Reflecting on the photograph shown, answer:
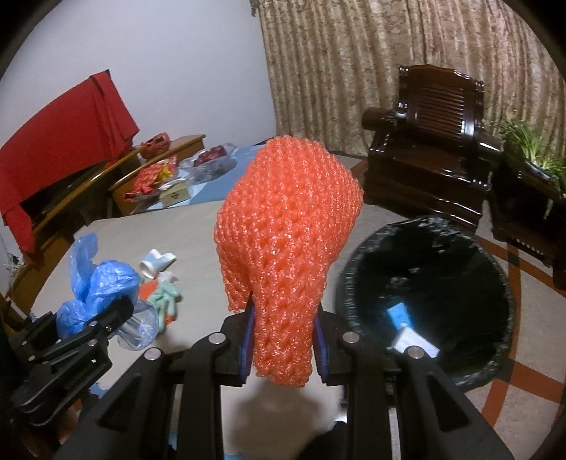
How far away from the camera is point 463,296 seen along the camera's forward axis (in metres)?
0.32

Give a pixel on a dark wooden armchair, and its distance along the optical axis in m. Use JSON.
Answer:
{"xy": [431, 148], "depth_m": 1.231}

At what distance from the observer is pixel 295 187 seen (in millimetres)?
109

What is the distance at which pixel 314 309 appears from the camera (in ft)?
0.30

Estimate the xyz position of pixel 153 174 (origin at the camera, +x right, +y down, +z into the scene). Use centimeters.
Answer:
(-56.0, -28.5, 78.4)

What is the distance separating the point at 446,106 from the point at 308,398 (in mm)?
1830

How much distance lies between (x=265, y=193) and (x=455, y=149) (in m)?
1.72

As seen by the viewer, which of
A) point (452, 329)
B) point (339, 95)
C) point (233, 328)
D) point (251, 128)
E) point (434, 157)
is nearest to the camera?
point (233, 328)

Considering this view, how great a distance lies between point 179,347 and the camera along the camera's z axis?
0.31 m

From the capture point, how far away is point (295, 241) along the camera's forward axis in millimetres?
95

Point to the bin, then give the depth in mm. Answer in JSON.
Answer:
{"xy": [424, 297], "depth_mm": 394}

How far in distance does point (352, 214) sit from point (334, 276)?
28.3 cm

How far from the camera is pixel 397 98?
136.5cm

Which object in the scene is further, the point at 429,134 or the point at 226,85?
the point at 226,85

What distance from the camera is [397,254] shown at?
1.313ft

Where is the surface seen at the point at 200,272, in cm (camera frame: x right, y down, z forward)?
(-17.9, 6.7, 44.0)

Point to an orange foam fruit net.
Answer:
(286,233)

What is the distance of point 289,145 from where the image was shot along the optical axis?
0.428 feet

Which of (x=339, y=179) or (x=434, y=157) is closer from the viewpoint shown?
(x=339, y=179)

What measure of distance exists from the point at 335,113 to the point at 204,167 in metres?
1.74

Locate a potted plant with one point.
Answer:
(530,148)
